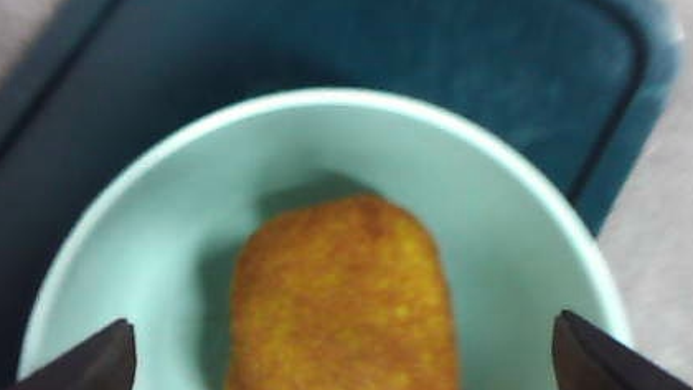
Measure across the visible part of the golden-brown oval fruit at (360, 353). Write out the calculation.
True size ≈ 5.1 cm
Edges: (230, 353), (457, 353)
Size in the image = 457 − 230 = 227 px
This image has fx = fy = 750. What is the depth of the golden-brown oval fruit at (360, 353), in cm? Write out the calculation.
Distance from the camera = focal length × true size ÷ size in the image = 750 × 5.1 ÷ 227 = 16.9 cm
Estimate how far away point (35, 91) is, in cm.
21.0
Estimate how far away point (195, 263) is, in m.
0.202
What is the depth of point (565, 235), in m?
0.161
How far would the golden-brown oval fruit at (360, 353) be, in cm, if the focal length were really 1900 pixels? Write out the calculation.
Distance from the camera = focal length × true size ÷ size in the image = 1900 × 5.1 ÷ 227 = 42.7 cm
